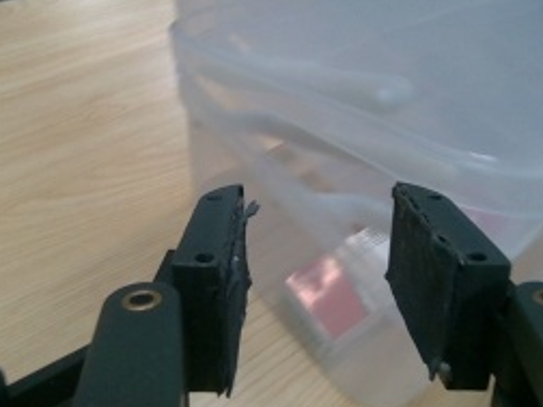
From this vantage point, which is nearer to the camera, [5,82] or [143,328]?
[143,328]

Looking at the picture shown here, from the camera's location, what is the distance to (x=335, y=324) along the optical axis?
253 mm

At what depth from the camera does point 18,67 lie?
14.21 inches

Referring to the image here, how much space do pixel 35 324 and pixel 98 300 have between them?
31mm

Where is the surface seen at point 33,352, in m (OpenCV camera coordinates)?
(-0.114, 0.071, 0.225)

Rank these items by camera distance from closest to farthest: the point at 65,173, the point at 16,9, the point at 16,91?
the point at 65,173 → the point at 16,91 → the point at 16,9

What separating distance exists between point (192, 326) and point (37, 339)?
0.189m

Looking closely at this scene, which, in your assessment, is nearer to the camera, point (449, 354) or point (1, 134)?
point (449, 354)

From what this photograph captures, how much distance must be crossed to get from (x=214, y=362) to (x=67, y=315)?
7.43 inches

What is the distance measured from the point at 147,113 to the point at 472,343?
310mm

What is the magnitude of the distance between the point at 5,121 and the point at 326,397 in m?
0.275

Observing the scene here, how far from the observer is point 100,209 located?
28.3 cm

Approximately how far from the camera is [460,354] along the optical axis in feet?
0.253

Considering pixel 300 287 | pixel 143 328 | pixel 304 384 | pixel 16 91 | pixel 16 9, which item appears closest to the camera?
pixel 143 328

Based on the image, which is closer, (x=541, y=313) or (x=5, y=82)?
(x=541, y=313)

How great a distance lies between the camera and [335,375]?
0.776 ft

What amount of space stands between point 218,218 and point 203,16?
1.170 ft

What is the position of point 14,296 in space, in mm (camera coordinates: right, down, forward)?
(-133, 48, 241)

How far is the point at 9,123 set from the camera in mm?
320

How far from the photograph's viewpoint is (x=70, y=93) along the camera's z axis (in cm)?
34.8

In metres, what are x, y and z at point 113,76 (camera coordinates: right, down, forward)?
(-0.126, -0.101, 0.369)

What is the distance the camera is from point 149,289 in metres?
0.074

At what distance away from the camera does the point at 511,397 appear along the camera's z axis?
70 millimetres
